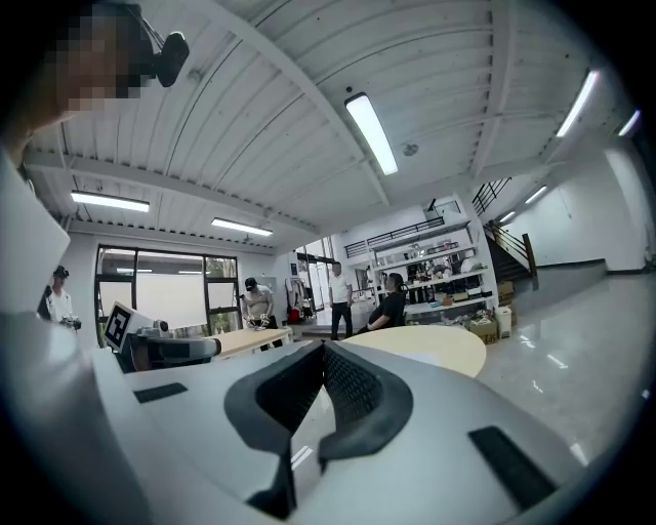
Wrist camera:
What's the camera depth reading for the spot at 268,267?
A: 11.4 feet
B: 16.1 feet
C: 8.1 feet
B
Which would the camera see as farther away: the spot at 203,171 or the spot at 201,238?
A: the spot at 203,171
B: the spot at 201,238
B
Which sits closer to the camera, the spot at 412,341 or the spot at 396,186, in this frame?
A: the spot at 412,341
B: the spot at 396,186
A
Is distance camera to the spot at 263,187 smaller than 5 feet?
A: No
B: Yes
A
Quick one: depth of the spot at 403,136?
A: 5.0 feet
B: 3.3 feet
A
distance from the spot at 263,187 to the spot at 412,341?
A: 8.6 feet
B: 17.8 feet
A
